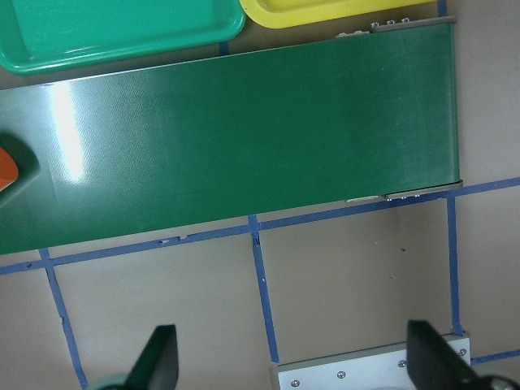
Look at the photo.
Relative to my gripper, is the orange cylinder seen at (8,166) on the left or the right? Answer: Looks like left.
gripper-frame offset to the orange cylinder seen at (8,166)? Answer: You'd move 23.9 cm left, 6.4 cm up and 18.4 cm forward.
